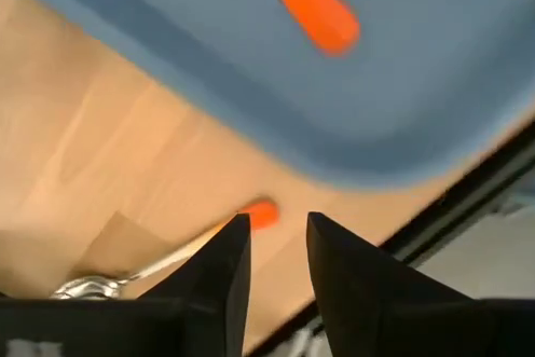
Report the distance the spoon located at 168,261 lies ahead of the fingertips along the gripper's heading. Approximately 10.0 centimeters
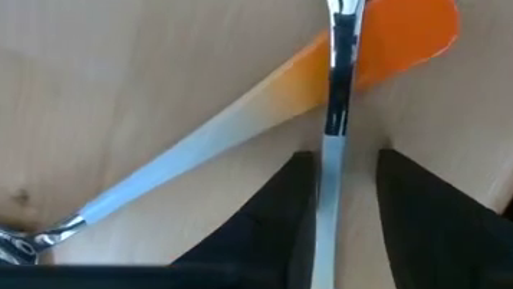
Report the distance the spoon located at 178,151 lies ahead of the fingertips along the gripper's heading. Approximately 0.6 centimeters
